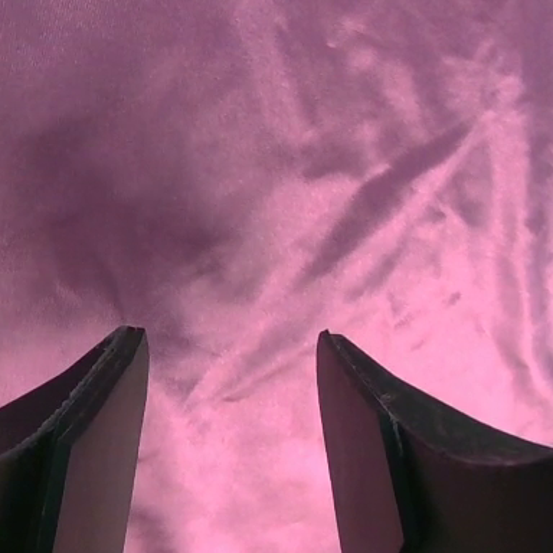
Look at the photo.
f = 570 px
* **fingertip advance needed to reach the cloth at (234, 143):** 1.9 in.
